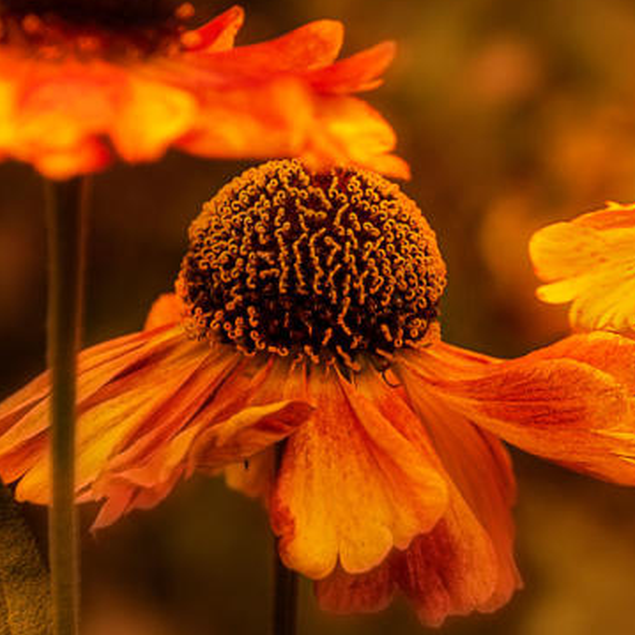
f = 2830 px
The disc floret at <313, 267> length in cm?
2.0 centimeters
How far do you reckon the disc floret at <313, 267> is from the orange flower at <335, 400> in cm?
1.1 centimeters
